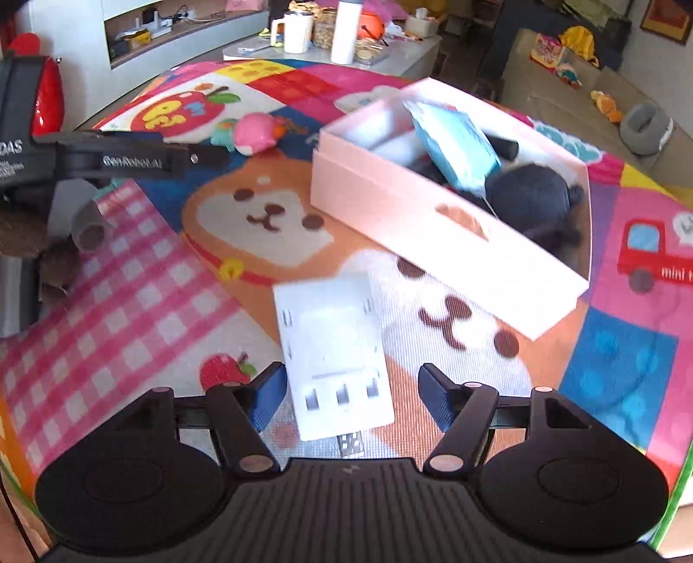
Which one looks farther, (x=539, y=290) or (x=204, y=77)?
(x=204, y=77)

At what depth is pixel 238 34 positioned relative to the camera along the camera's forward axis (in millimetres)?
1893

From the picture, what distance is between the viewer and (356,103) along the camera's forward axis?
0.363 metres

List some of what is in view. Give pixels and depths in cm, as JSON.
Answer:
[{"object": "dark plush", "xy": [532, 195], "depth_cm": 20.7}, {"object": "white USB charger block", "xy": [335, 361], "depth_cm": 13.3}, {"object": "pink open box", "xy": [433, 225], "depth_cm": 19.5}, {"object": "blue packet", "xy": [455, 143], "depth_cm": 21.2}]

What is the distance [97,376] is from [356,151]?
0.215 meters

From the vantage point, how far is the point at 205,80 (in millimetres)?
366

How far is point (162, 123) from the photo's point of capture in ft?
0.978

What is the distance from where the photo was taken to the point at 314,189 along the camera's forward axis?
0.231 metres

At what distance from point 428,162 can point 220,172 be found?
7.28 inches

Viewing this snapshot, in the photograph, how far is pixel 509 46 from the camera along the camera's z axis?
1.630 m

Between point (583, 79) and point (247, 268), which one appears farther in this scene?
point (583, 79)

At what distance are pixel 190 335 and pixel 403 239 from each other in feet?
0.498

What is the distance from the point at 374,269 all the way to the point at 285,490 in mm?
183

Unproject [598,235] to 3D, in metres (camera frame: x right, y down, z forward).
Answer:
(0.260, -0.059, 0.264)

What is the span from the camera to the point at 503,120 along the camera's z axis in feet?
0.910

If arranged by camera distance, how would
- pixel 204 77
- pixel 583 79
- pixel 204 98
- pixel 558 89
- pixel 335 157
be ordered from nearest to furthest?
pixel 335 157, pixel 204 98, pixel 204 77, pixel 558 89, pixel 583 79

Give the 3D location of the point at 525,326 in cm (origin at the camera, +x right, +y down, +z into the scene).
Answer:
(12.2, 2.4, 20.4)

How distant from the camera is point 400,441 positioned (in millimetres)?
162
